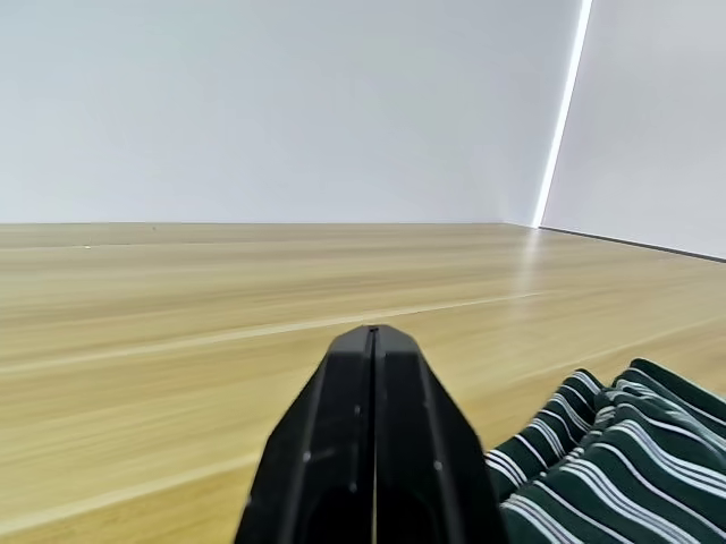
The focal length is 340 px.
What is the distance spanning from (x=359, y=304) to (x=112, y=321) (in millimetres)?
189

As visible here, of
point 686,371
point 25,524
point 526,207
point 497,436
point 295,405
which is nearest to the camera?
point 295,405

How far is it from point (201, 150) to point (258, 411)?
0.50 meters

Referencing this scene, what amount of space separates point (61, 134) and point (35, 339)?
1.245 feet

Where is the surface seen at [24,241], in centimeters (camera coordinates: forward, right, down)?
(40.0, -40.5, -6.4)

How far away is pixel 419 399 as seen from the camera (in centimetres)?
6.5

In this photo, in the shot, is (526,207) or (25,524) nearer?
(25,524)

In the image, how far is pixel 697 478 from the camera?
0.14 meters

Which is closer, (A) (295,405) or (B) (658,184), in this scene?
(A) (295,405)

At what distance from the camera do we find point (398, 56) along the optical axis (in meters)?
0.61

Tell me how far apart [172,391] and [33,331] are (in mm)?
125

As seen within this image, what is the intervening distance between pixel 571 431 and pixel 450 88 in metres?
0.70

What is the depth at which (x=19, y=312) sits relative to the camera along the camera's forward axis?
0.802ft

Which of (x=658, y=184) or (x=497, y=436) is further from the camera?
(x=658, y=184)

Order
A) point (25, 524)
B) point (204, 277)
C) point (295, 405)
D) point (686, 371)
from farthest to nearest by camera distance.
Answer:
point (204, 277), point (686, 371), point (25, 524), point (295, 405)

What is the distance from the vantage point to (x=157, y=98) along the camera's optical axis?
0.48 m

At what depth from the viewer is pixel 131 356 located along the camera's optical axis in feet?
0.69

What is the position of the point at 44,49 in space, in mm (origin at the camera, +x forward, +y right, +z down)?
(404, -393, -300)

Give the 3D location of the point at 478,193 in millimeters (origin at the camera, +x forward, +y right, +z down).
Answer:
(801, 256, -240)

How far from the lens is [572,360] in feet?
0.79

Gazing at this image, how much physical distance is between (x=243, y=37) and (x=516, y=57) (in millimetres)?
553

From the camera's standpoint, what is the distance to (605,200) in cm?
77.5

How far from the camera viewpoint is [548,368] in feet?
0.76
